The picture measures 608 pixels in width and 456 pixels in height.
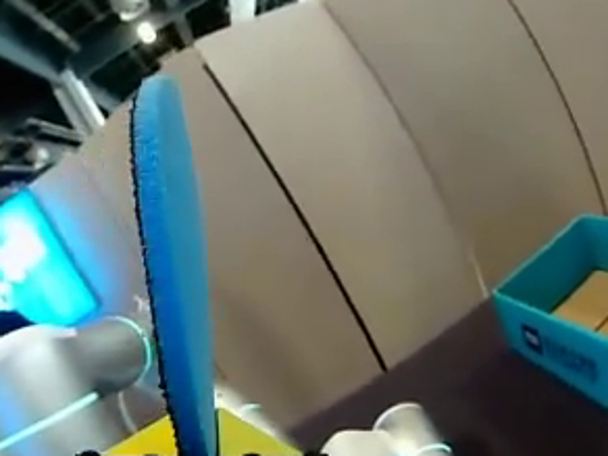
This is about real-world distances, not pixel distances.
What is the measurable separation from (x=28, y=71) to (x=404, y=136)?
5.299m

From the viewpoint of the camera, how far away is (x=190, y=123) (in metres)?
1.691

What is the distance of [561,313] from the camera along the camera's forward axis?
0.806 m

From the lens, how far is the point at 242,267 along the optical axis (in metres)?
1.841

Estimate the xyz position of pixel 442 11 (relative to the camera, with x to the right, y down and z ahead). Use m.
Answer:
(0.681, -0.976, 1.778)

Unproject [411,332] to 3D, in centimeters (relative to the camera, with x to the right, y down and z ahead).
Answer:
(49.4, 45.3, 189.5)

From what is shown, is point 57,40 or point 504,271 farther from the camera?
point 57,40

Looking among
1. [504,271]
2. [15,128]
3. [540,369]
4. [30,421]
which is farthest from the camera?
[15,128]

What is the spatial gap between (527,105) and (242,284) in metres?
1.561

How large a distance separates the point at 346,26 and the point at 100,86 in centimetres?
591.8

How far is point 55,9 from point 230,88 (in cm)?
509.1

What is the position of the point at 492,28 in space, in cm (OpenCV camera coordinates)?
(91.5, -90.5, 175.2)

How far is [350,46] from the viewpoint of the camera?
6.255 ft

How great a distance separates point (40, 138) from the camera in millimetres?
5856

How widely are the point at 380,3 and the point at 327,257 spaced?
46.35 inches

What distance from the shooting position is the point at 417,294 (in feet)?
6.309

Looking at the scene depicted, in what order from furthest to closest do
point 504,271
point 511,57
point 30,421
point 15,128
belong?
point 15,128, point 504,271, point 511,57, point 30,421

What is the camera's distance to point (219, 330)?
197.5 cm

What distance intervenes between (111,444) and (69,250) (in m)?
1.680

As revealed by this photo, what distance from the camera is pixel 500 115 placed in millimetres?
1853

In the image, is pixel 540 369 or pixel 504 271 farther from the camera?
pixel 504 271

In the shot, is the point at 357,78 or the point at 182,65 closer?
the point at 182,65

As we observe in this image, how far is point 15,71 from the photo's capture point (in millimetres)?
4837
